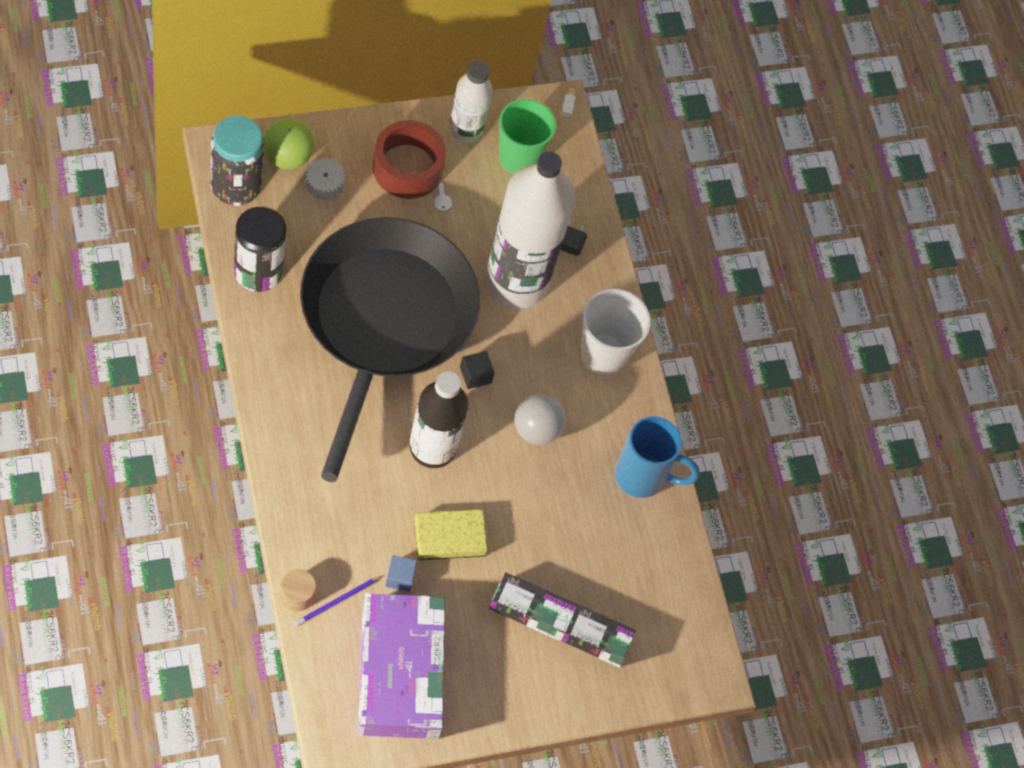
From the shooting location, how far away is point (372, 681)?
9.052 ft

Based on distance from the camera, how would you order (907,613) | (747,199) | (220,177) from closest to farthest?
(220,177) → (907,613) → (747,199)

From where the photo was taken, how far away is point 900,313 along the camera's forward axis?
3.866 meters

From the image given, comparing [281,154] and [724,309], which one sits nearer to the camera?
[281,154]

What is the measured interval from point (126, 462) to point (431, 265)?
75.4 cm

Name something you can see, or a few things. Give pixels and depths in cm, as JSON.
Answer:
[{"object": "bottle", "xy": [471, 103], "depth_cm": 308.2}, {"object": "ball", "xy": [540, 419], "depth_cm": 293.0}]

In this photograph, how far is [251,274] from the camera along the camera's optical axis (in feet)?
9.785

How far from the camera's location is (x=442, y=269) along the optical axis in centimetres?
306.8

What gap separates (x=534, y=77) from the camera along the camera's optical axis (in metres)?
3.978

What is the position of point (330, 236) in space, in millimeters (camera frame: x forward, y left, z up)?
(3028, 243, 198)

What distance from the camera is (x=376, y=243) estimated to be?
306.9 centimetres

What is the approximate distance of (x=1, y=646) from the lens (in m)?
3.409

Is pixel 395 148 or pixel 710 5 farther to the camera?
pixel 710 5

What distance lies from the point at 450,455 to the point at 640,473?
24.7cm

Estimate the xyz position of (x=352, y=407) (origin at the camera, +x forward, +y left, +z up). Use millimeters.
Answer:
(2911, 206, -30)

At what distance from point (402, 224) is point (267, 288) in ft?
0.664

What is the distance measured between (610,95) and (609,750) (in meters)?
1.190

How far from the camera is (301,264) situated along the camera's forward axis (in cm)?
305.5
